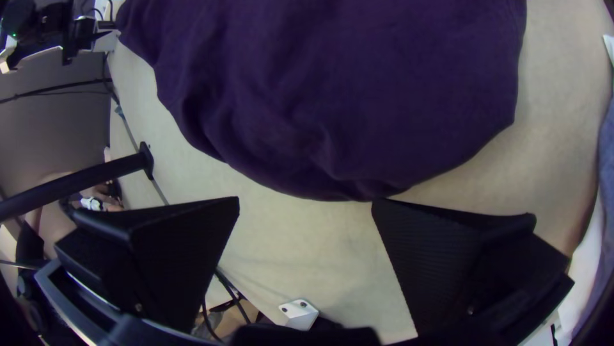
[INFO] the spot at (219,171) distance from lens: 8.0 inches
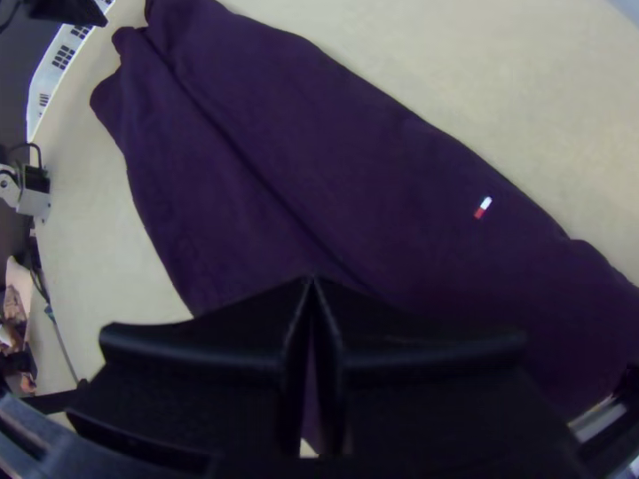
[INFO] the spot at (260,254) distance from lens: 7.2 inches
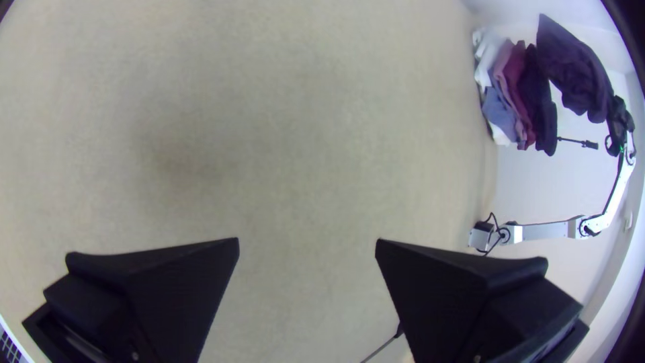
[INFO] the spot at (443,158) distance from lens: 13.5 inches
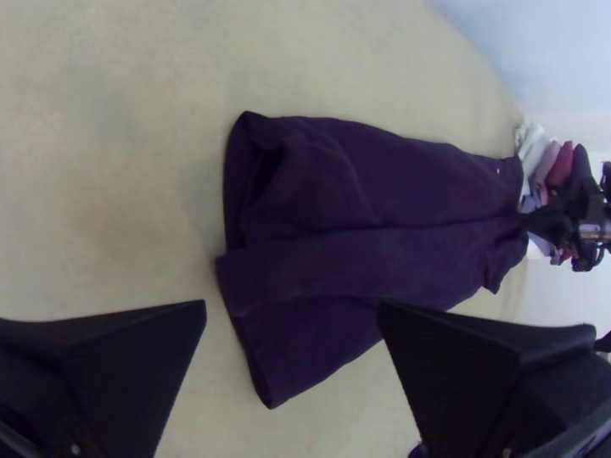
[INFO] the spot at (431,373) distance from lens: 2.8 inches
